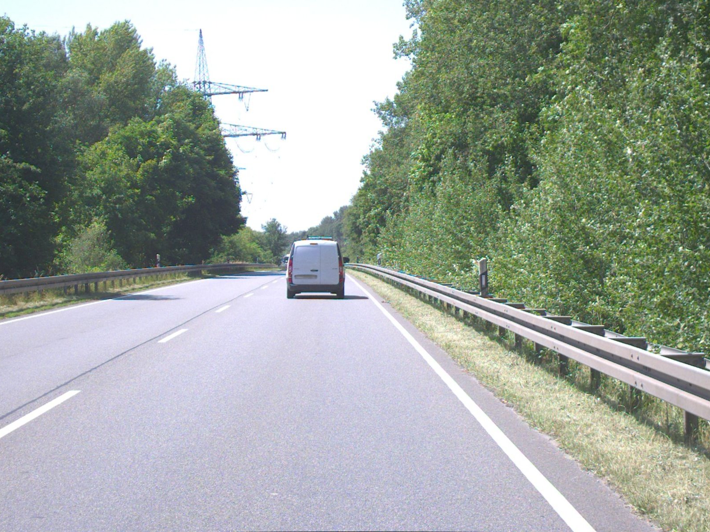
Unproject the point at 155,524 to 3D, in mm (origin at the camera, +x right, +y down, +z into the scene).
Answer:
(-1082, 1395, 8258)

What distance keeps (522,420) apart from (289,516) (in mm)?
4983

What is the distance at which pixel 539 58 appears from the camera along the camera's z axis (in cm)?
4042

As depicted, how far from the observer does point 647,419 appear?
1223cm

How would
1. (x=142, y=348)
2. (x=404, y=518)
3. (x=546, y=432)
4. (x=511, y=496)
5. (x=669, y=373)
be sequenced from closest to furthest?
(x=404, y=518) < (x=511, y=496) < (x=669, y=373) < (x=546, y=432) < (x=142, y=348)

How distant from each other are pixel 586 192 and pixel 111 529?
753 inches

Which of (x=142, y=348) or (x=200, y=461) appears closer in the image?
(x=200, y=461)

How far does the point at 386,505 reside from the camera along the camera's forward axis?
896 centimetres

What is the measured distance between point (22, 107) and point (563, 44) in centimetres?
1708

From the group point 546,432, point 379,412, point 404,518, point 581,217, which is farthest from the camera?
point 581,217

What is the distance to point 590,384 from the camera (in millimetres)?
15147

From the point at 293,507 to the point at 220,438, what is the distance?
3.18 m

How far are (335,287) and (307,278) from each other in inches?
34.5

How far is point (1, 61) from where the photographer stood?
4675 centimetres

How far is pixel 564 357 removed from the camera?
16884 millimetres

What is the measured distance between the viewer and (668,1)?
67.7ft

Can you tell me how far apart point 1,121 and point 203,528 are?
3995 centimetres

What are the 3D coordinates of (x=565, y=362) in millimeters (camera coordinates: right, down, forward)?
(2341, 1070, 16911)

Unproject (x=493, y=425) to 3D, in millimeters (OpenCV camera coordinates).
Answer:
(1175, 1347, 12937)

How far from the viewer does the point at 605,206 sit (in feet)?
81.7

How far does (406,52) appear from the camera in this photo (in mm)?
51538

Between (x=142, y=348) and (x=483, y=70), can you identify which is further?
(x=483, y=70)

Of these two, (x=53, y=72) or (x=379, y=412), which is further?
(x=53, y=72)
